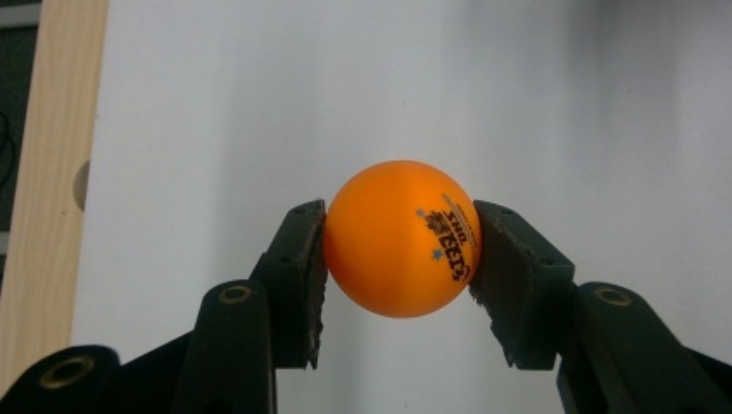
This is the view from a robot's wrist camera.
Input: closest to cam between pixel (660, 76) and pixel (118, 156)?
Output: Pixel (660, 76)
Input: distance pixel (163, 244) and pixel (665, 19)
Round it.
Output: 36 cm
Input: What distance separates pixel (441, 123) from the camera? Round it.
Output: 24 cm
